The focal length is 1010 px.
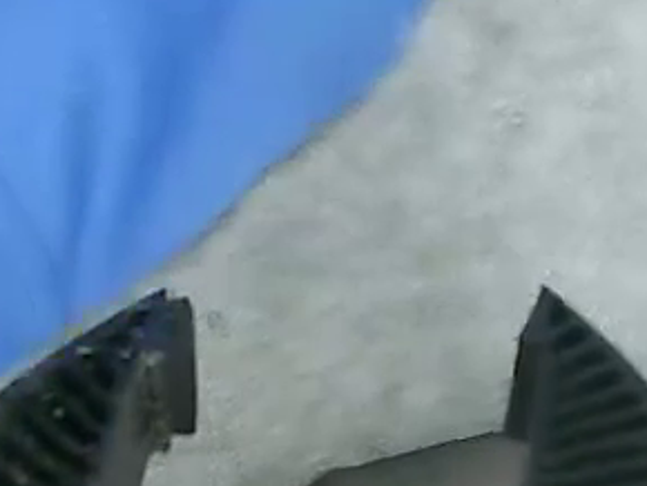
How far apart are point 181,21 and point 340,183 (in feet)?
0.169

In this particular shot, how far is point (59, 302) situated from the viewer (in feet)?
0.620

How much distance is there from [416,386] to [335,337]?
27 millimetres

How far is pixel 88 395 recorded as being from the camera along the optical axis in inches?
4.40

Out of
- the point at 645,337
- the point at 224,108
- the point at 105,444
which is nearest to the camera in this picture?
the point at 105,444

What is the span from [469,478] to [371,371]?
0.114ft

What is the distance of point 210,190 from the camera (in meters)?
0.199

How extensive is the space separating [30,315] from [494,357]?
117 millimetres

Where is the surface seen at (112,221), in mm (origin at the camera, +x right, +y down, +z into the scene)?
(-40, -4, 191)

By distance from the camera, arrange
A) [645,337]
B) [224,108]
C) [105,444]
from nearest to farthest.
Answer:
[105,444] → [224,108] → [645,337]

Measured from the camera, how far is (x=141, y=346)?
4.78 inches

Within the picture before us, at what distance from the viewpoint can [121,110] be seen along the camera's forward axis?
0.614ft

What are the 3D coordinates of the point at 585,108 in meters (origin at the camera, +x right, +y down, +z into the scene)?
(0.063, -0.033, 0.247)

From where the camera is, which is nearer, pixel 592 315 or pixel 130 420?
pixel 130 420

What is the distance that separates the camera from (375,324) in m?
0.231

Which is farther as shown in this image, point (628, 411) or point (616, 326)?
point (616, 326)

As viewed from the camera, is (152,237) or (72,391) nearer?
(72,391)

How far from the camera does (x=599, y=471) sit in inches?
3.86

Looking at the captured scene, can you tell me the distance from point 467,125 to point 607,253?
59mm

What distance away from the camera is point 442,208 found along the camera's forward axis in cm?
23.3

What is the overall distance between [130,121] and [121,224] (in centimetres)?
2.0

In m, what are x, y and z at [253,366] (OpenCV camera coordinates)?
(-0.015, 0.026, 0.218)

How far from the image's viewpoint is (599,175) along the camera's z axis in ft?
0.836
